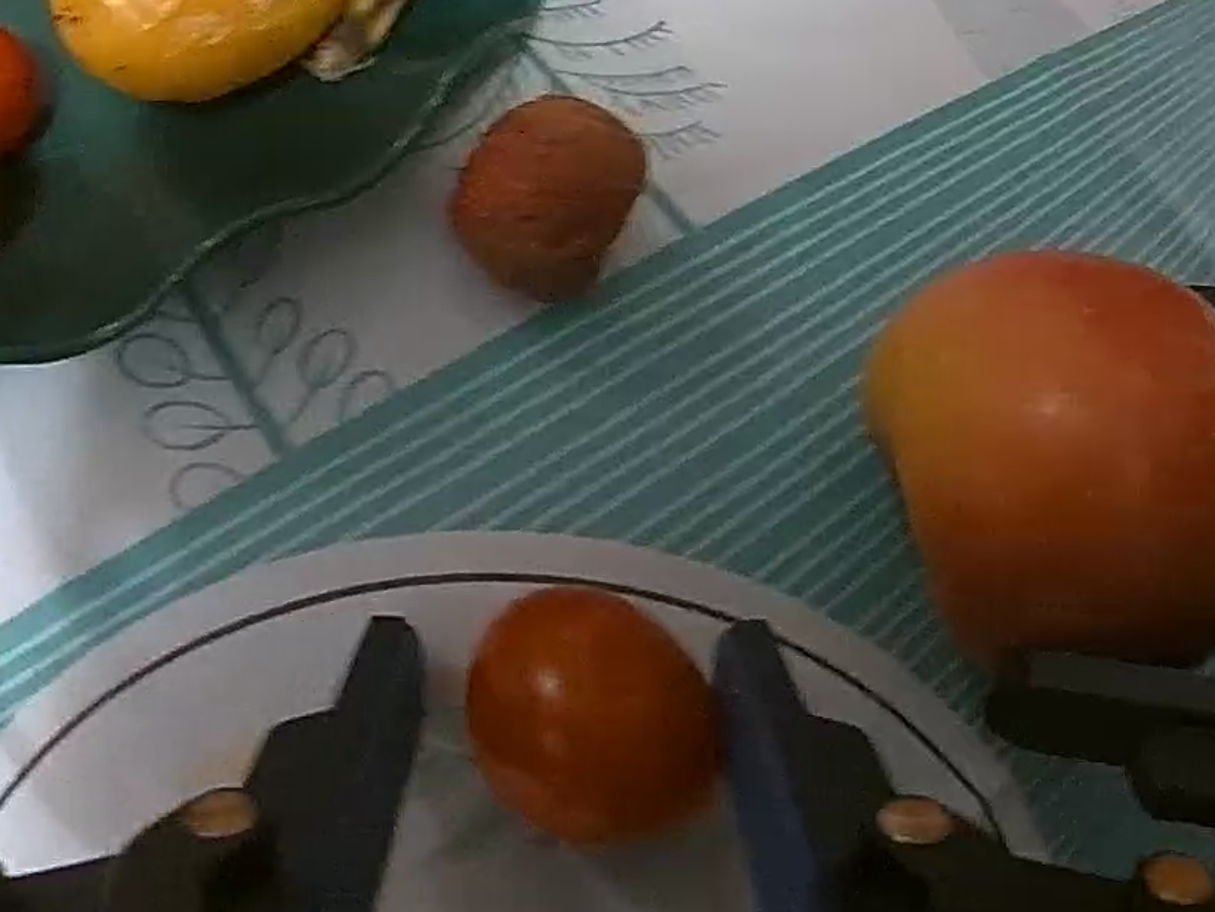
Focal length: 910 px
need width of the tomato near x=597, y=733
30 mm

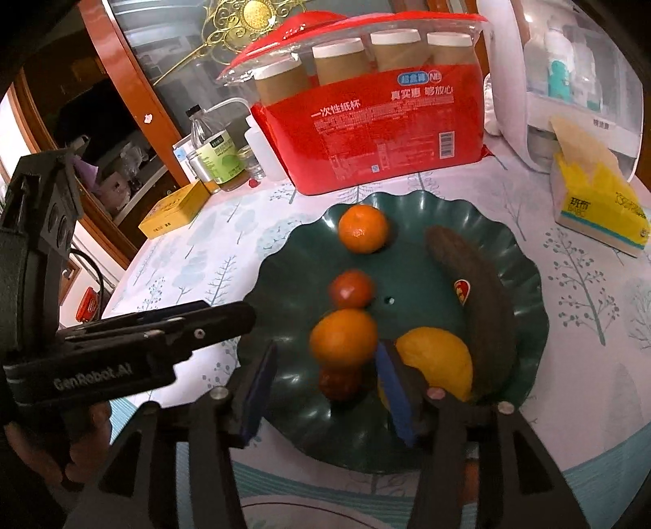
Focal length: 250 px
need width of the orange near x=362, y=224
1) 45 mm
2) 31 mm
1)

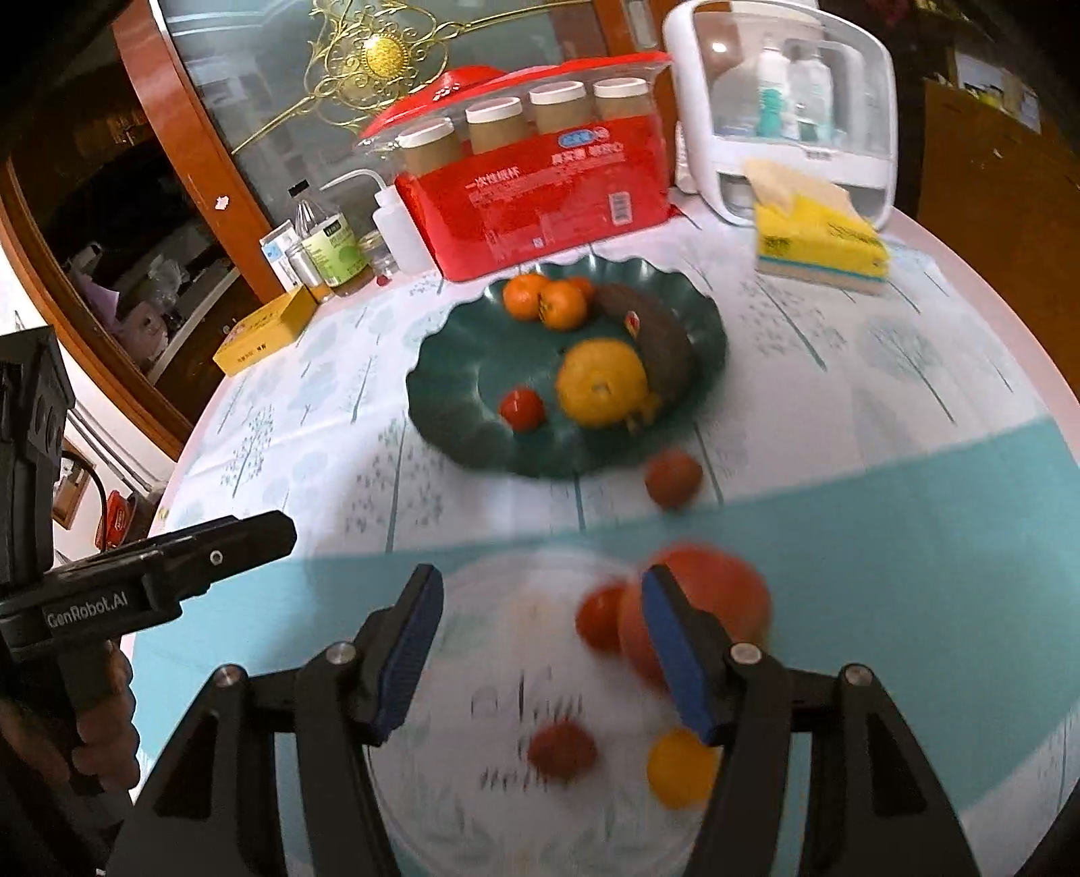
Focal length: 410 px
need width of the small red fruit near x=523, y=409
26 mm

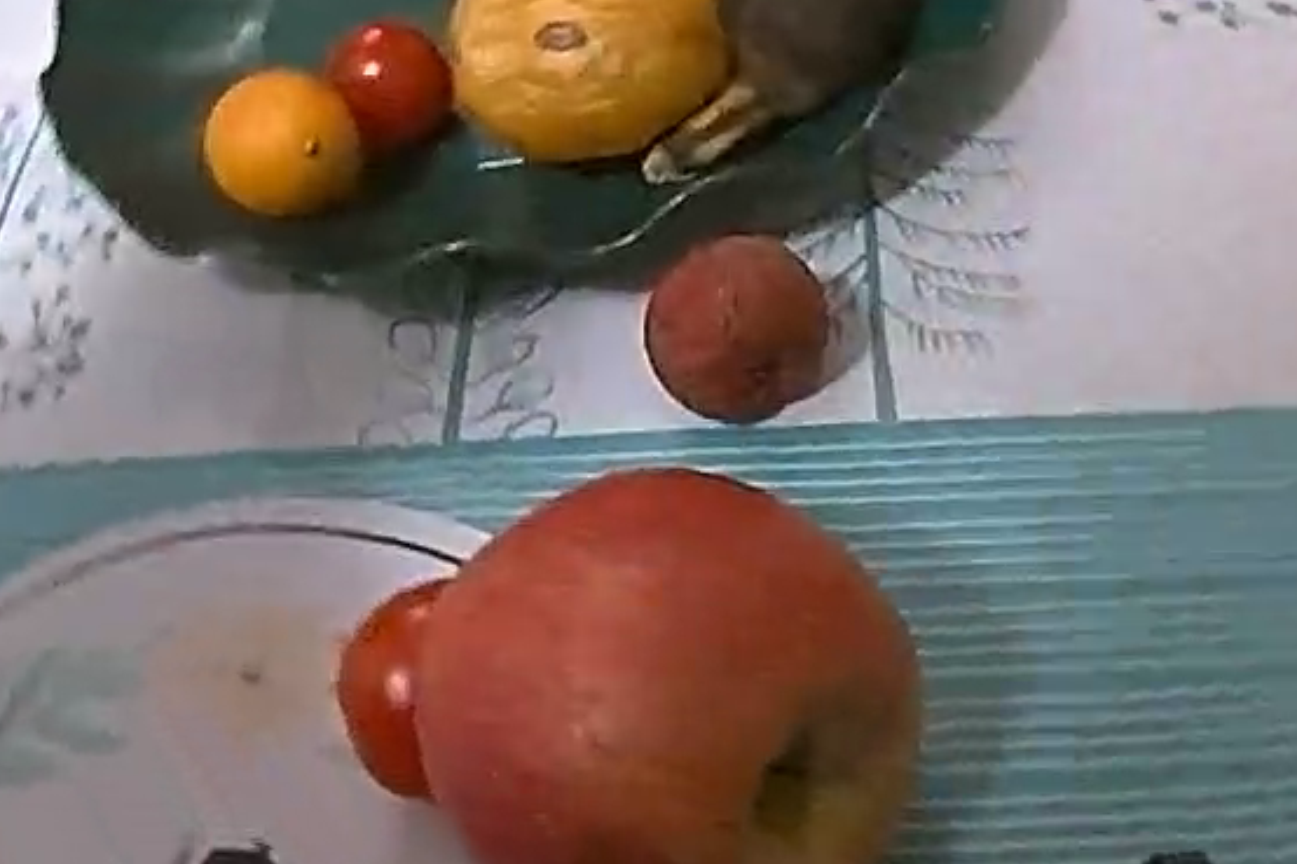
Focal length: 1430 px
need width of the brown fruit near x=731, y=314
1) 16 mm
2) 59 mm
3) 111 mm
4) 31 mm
4)

